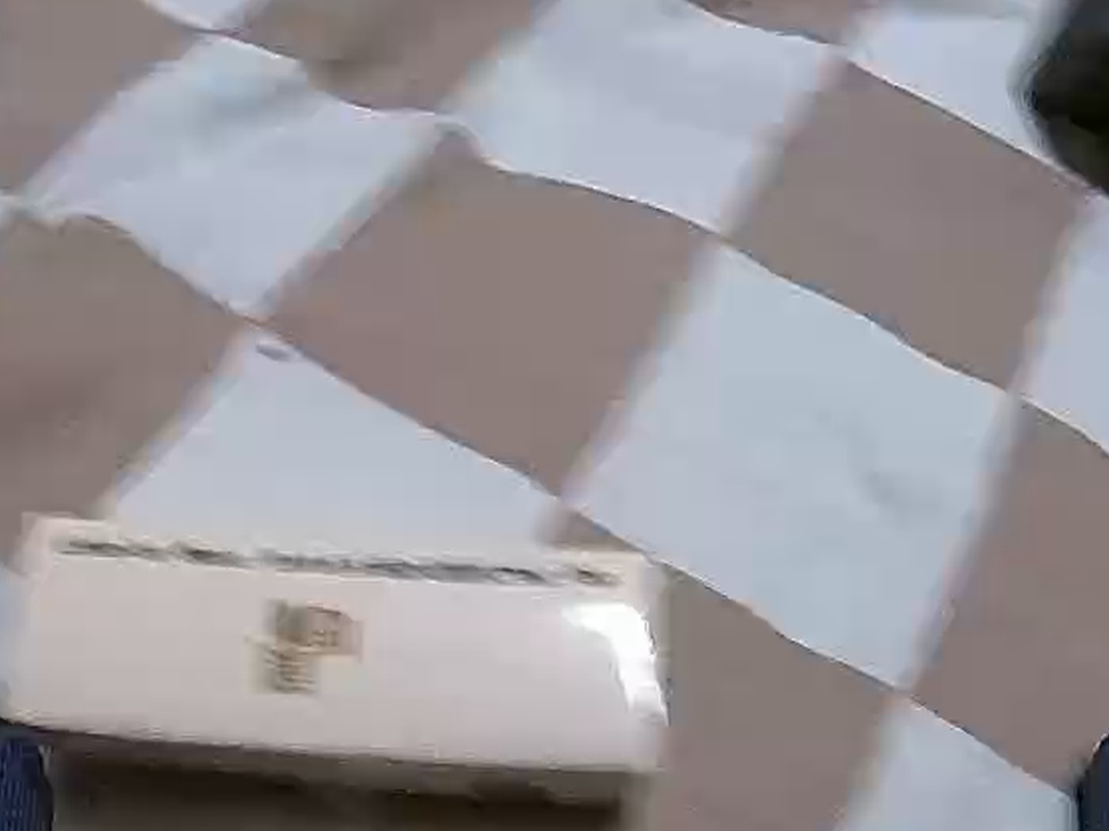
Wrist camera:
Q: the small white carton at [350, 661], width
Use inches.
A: 0.8 inches.
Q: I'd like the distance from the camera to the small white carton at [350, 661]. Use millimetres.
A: 97 millimetres.
